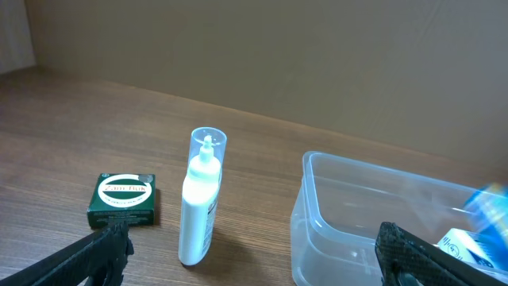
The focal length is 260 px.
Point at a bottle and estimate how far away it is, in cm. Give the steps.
Position in the image: (202, 182)
Endpoints: (182, 193), (216, 199)
Span in pixels = √((216 - 182)² + (199 - 193)²) = 35 px
Actual span ≈ 2.9 cm
Depth = focal length × actual span / span in pixels = 260 × 2.9 / 35 = 21.5 cm
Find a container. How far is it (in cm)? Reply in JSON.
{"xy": [357, 194], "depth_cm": 32.8}
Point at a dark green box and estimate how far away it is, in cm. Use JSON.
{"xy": [122, 202], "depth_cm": 27.5}
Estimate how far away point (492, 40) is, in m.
0.499
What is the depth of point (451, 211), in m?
0.324
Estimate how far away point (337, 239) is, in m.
0.202
